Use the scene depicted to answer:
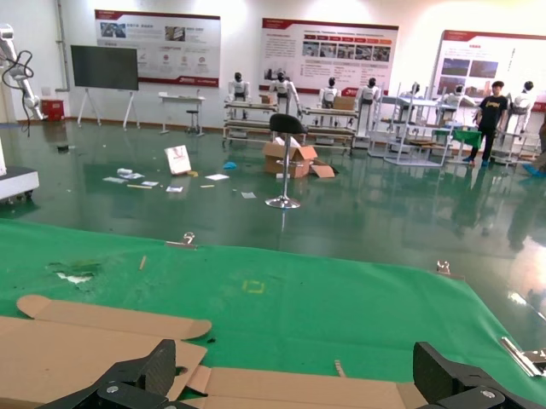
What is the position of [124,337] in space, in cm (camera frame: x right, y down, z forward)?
(-21.3, 18.6, 47.0)

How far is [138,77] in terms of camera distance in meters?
5.964

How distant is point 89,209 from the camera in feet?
9.632

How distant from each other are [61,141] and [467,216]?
224.93 inches

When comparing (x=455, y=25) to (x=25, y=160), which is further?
(x=455, y=25)

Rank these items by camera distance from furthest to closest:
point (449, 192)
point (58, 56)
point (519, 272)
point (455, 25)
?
1. point (58, 56)
2. point (455, 25)
3. point (449, 192)
4. point (519, 272)

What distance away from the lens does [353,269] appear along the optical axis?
28.47 inches

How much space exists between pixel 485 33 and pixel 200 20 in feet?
14.178

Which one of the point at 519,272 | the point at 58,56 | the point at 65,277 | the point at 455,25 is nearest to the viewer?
the point at 65,277

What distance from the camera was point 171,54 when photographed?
5.749 metres

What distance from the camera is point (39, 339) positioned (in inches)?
17.30

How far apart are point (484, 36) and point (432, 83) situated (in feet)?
2.831

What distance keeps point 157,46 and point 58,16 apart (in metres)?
1.761

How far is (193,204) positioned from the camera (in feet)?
10.664

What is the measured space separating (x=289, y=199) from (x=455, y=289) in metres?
2.805

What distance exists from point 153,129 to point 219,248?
6.322 m

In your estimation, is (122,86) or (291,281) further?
(122,86)

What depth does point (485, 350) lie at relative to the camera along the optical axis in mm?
506

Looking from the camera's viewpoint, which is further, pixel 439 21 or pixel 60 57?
pixel 60 57

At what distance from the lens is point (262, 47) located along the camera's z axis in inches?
213.44

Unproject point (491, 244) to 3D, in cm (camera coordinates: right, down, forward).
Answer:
(174.9, 30.9, 266.9)

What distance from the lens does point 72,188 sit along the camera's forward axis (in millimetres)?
3379

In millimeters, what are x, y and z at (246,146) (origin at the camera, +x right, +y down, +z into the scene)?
(-500, -1042, 5832)
